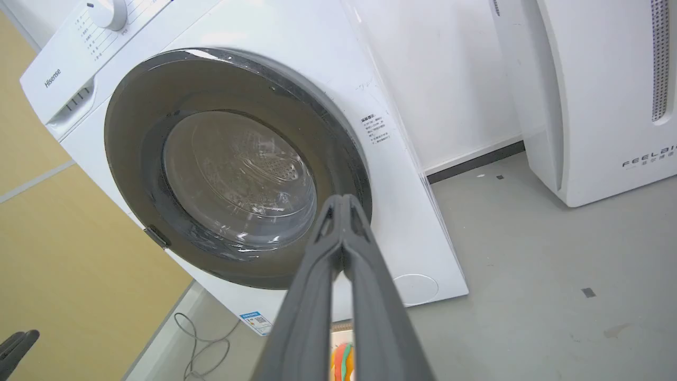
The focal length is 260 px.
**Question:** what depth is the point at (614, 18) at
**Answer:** about 40.2 centimeters

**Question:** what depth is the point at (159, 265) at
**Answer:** about 112.4 centimeters

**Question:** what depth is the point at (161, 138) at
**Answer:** about 45.6 centimeters

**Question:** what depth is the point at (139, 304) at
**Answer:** about 101.1 centimeters

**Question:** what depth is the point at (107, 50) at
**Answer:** about 41.4 centimeters

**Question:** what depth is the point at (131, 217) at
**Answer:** about 57.0 centimeters

